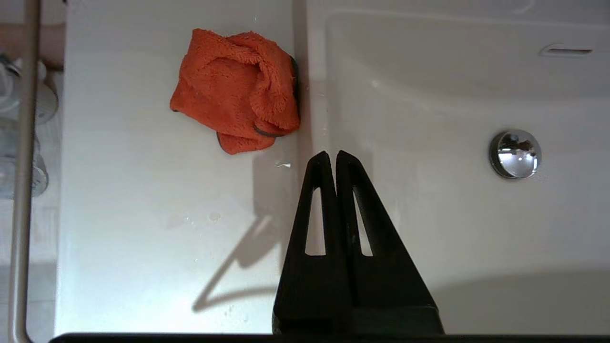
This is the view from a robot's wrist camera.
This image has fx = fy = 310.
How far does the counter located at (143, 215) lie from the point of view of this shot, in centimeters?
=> Around 28.6 cm.
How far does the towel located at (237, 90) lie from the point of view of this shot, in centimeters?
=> Around 27.8 cm.
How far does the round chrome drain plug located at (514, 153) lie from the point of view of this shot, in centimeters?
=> Around 40.4 cm.
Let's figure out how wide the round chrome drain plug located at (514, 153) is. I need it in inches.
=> Probably around 2.8 in.
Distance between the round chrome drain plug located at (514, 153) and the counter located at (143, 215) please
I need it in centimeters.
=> I'd say 45.0 cm.
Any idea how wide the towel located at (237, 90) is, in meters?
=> That'd be about 0.113 m.
